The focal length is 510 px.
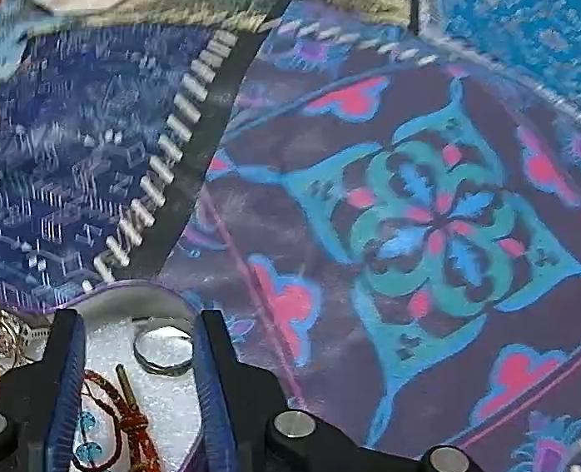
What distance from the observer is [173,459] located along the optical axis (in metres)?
0.13

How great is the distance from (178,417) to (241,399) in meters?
0.06

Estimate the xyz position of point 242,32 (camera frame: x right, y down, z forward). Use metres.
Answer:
(-0.020, -0.099, 0.239)

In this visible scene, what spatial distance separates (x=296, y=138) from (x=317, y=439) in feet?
0.47

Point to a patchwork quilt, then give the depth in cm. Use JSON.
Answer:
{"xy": [398, 166], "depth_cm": 19.8}

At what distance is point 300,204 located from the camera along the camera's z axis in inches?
7.69

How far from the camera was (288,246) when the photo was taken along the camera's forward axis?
0.624ft

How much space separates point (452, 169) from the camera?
198mm

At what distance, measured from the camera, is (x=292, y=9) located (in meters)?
0.26

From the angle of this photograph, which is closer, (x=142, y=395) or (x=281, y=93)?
(x=142, y=395)

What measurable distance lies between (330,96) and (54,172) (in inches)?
4.88

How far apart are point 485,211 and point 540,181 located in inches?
1.39

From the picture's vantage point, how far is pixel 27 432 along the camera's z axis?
0.234 ft

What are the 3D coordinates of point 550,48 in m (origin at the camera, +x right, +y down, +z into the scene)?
(0.242, -0.151, 0.393)

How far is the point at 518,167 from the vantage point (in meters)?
0.20

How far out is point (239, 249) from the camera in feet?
0.63

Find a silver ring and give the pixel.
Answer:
(165, 349)

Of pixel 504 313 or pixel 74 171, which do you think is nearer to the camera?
pixel 504 313

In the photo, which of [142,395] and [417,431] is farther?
[417,431]

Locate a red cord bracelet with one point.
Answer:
(138, 445)
